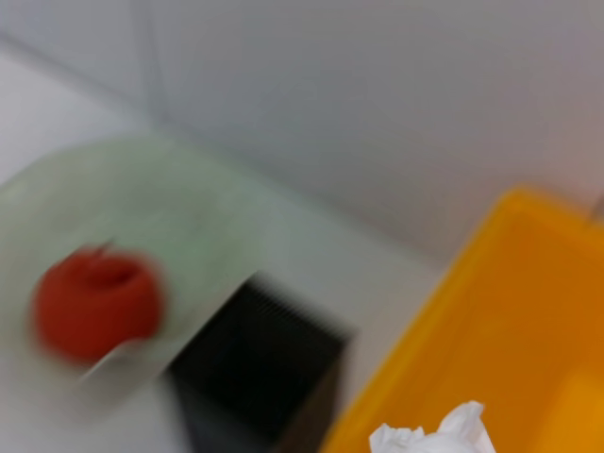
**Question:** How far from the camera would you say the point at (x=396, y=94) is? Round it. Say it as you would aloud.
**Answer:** Forty centimetres

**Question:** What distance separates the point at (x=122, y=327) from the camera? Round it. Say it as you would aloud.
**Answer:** Thirty-eight centimetres

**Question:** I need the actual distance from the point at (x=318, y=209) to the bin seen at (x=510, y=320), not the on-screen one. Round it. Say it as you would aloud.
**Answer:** Eighteen centimetres

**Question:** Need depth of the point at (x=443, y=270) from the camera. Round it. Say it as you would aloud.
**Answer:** Forty-five centimetres

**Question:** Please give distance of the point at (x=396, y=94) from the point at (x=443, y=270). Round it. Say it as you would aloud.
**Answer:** Fourteen centimetres

